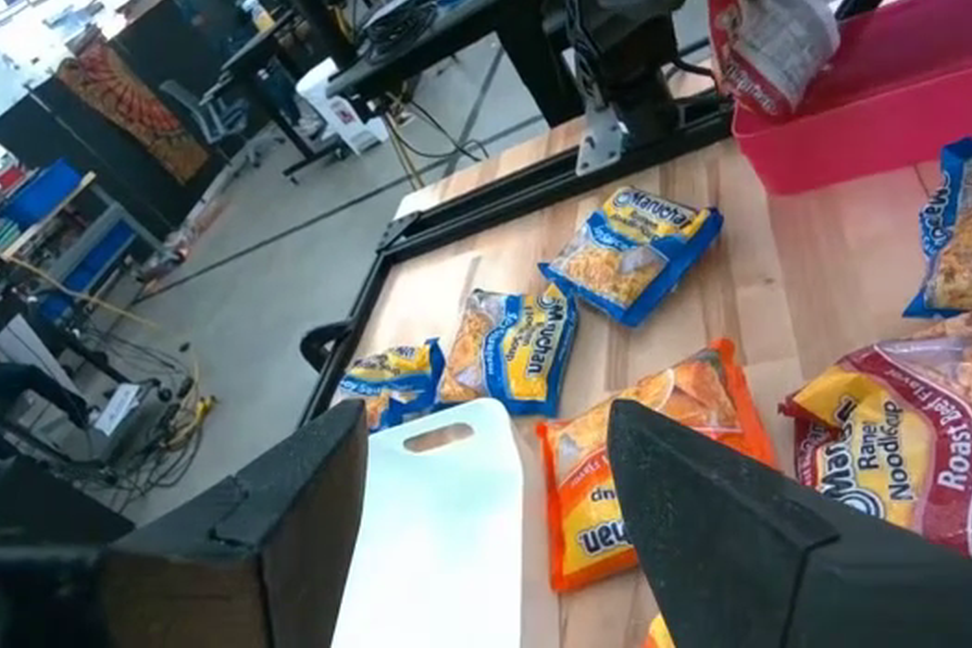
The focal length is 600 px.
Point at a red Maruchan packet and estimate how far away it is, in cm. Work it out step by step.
Pixel: (772, 28)
Opposite edges: (713, 49), (835, 49)
Size in the image = 835 - 713 = 122 px
Actual size ≈ 8.5 cm
Distance = focal length · actual size / size in the image = 600 · 8.5 / 122 = 41.8 cm
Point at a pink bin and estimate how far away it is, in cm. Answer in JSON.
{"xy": [917, 89], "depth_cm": 37.7}
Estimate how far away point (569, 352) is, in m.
0.496
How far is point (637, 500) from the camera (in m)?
0.093
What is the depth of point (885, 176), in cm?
42.9
